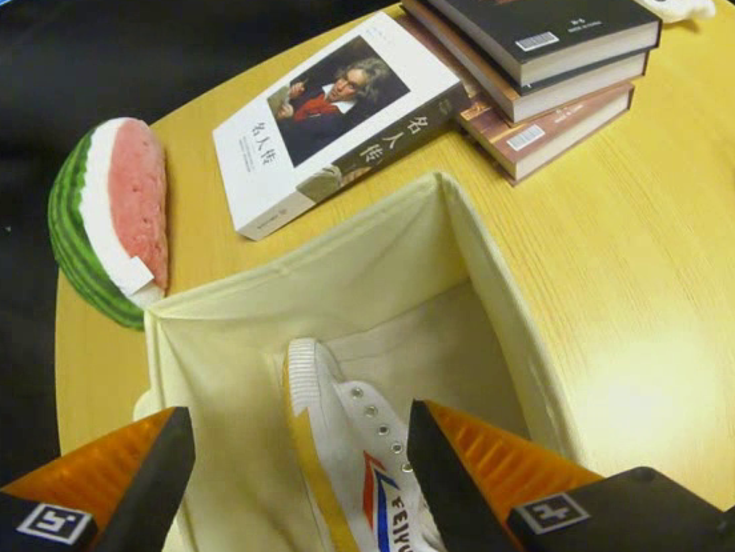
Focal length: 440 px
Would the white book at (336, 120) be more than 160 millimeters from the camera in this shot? yes
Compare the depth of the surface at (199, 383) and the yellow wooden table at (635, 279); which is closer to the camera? the surface at (199, 383)
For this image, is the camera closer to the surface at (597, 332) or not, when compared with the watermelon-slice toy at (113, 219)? yes
